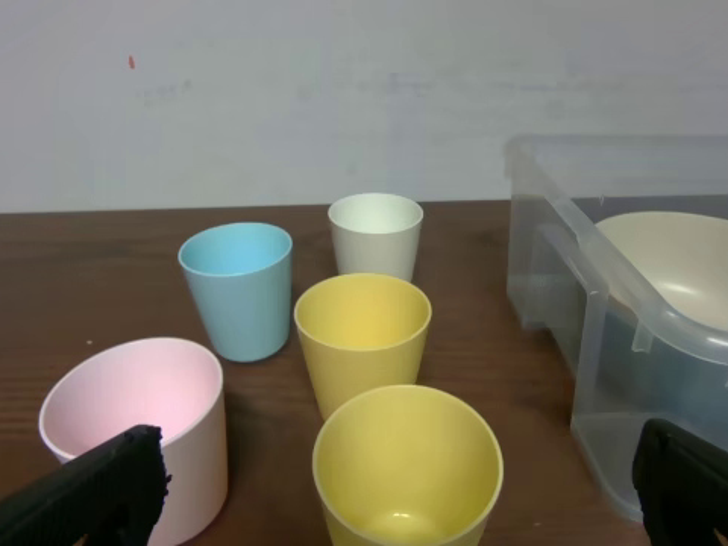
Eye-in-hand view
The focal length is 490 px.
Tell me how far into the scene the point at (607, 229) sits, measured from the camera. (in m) 0.371
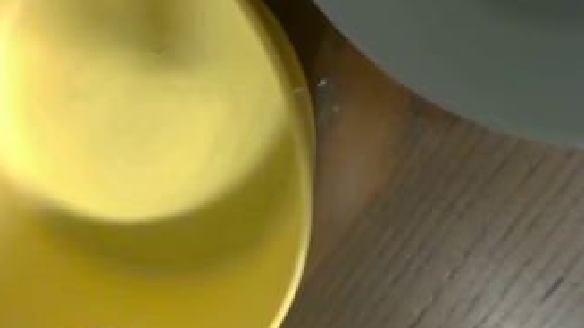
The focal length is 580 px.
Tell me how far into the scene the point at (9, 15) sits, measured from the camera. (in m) 0.164
